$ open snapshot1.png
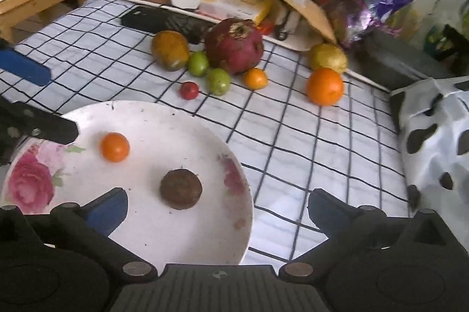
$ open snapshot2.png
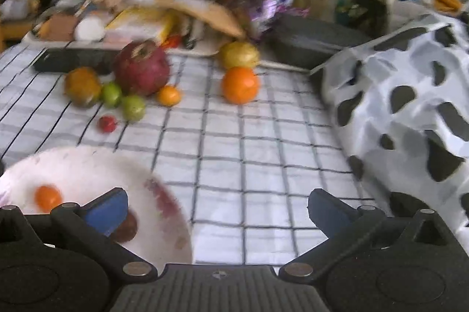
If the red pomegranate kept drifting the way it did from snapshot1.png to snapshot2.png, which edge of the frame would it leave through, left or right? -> Left
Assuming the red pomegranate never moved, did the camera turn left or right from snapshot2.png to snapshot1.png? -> Left
